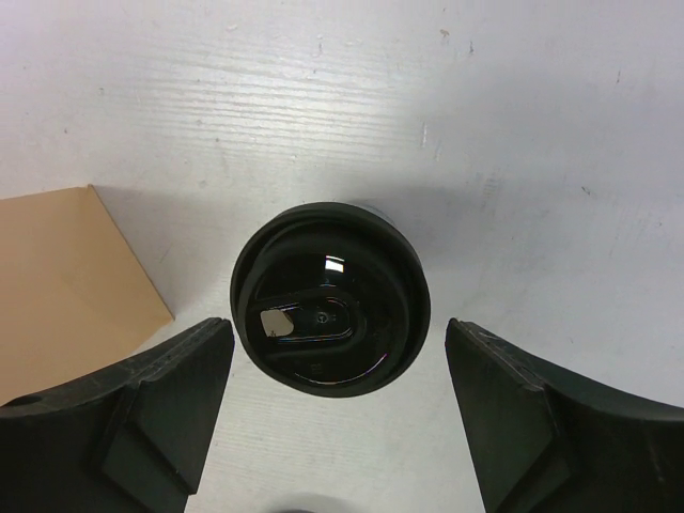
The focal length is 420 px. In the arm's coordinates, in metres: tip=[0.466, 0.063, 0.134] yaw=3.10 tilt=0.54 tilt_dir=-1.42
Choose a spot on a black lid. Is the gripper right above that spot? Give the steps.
Black lid: pixel (331, 299)
Spot straight below the gripper: (334, 298)
Offset right in the image ≈ -0.001 m
Offset up in the image ≈ -0.001 m
Image right, in the arm's axes = (cos(yaw), sin(yaw)) = (cos(3.10), sin(3.10)) = (-0.999, 0.042)
Image up, in the arm's axes = (-sin(yaw), cos(yaw)) = (-0.042, -0.999)
Move = offset right × image right + offset up × image up = -0.001 × (-0.999, 0.042) + (-0.001) × (-0.042, -0.999) = (0.001, 0.001) m
Target = tip + move = (0.466, 0.063) + (0.001, 0.001) = (0.467, 0.064) m
Length of the move = √(0.001² + 0.001²) = 0.001 m
Lined up (within 0.02 m)? 0.001 < 0.02, so yes
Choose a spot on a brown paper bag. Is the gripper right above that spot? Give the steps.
Brown paper bag: pixel (79, 301)
Spot straight below the gripper: (334, 298)
Offset right in the image ≈ -0.155 m
Offset up in the image ≈ -0.038 m
Image right, in the arm's axes = (cos(yaw), sin(yaw)) = (cos(3.10), sin(3.10)) = (-0.999, 0.042)
Image up, in the arm's axes = (-sin(yaw), cos(yaw)) = (-0.042, -0.999)
Move = offset right × image right + offset up × image up = -0.155 × (-0.999, 0.042) + (-0.038) × (-0.042, -0.999) = (0.156, 0.031) m
Target = tip + move = (0.466, 0.063) + (0.156, 0.031) = (0.622, 0.094) m
Length of the move = √(0.156² + 0.031²) = 0.159 m
Lined up (within 0.02 m)? 0.159 ≥ 0.02, so no
